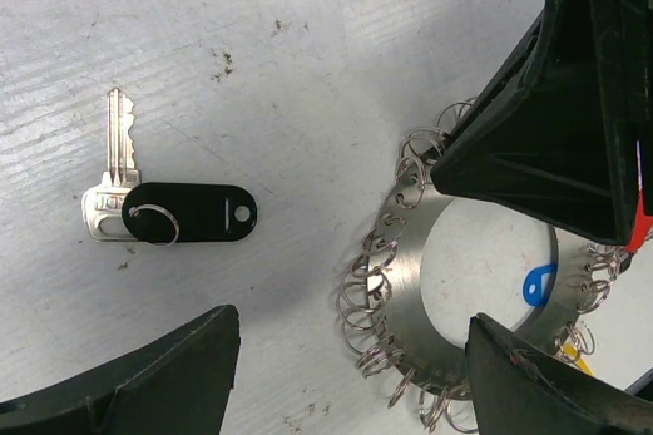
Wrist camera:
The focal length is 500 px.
Which side of the image would the blue-tagged key at x=535, y=295 move toward on its way to the black-tagged key at x=162, y=213, the left or the right? Answer: Left
Which is it in the photo: is the blue-tagged key at x=535, y=295 up or down from the black-tagged key at x=162, y=213? Answer: Down
Quick one: is the blue-tagged key at x=535, y=295 closer to the lens than the black-tagged key at x=162, y=213, or farther? Answer: Farther
